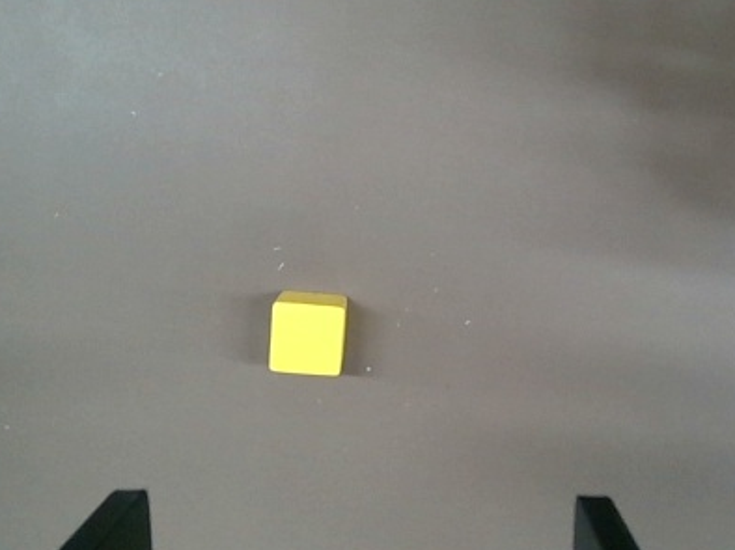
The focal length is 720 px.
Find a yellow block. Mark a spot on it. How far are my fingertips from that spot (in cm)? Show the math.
Where the fingertips would meet: pixel (369, 513), depth ≈ 16.4 cm
Yellow block: pixel (306, 317), depth ≈ 48.7 cm
Ahead = object depth - fingertip depth = 48.7 - 16.4 = 32.3 cm
Right of the fingertips ≈ -6.3 cm
Down from the fingertips ≈ -1.5 cm
Straight-line distance = sqrt(ahead^2 + right^2 + down^2) = sqrt(32.3^2 + (-6.3)^2 + (-1.5)^2) = 32.9 cm
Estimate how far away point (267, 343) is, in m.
0.545
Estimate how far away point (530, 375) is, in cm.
55.2
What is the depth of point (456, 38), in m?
0.523
